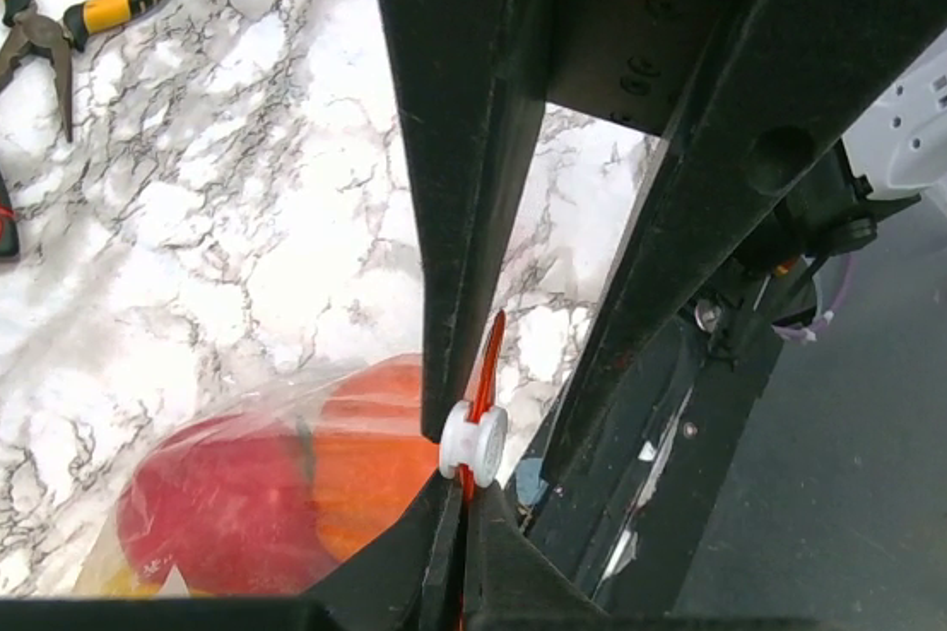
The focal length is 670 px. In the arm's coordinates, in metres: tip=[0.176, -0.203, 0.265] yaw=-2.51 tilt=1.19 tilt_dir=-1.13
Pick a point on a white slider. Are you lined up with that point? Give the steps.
White slider: pixel (474, 445)
Where the gripper would land if lowered vertically: (356, 531)
Gap right in the picture ≈ -0.006 m (as if seen from straight overhead; perspective puts the point's pixel right of the landing spot)
Gap up in the picture ≈ 0.007 m
Picture right, in the arm's axes = (cos(yaw), sin(yaw)) = (cos(-2.51), sin(-2.51)) = (-0.807, -0.590)
Picture up, in the arm's axes = (-sin(yaw), cos(yaw)) = (0.590, -0.807)
Move = gap right × picture right + gap up × picture up = -0.006 × (-0.807, -0.590) + 0.007 × (0.590, -0.807) = (0.009, -0.002) m
New position = tip + move = (0.176, -0.203) + (0.009, -0.002) = (0.185, -0.205) m
Distance to move = √(0.009² + (-0.002)²) = 0.009 m
Lined up (within 0.02 m)? 0.009 < 0.02, so yes
